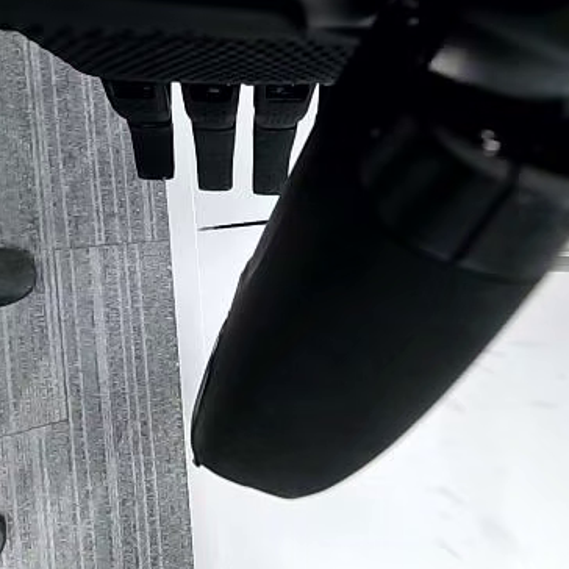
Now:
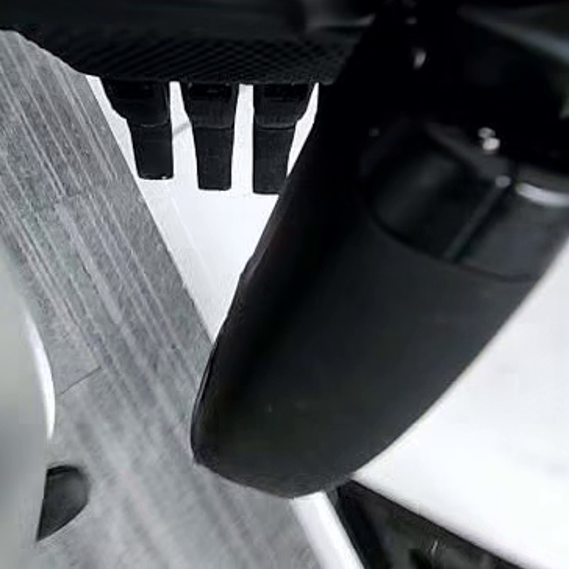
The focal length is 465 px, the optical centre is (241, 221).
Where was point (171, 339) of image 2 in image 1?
[144, 414]
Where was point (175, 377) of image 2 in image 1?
[133, 456]
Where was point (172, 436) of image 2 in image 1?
[107, 518]
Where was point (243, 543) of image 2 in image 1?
out of view
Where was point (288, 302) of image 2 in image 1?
on the gripper
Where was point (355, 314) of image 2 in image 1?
on the gripper
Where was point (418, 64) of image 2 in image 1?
on the gripper
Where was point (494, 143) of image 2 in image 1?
on the gripper
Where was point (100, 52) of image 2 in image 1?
on the gripper
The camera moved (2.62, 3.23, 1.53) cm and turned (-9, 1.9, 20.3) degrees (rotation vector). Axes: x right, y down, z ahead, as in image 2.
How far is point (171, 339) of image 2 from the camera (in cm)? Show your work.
Same point in image 1: (144, 414)
Lens distortion: small
With the camera's turn undone = (144, 414) rotated by (9, -1.9, -20.3) degrees = (191, 358)
Disparity in x = 191 - 171 = 20 px
Pixels from centre = 191 - 241 = -50 px
Depth = (focal length * move right - pixels from centre * move ahead) / disparity = (465 * 2.62 - (-50) * 1.53) / 20 = (1218.3 - (-76.5)) / 20 = 1294.8 / 20 = 64.7 cm
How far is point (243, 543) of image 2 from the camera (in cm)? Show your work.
Same point in image 1: out of view, so can't triangulate
Estimated depth: about 66.4 cm
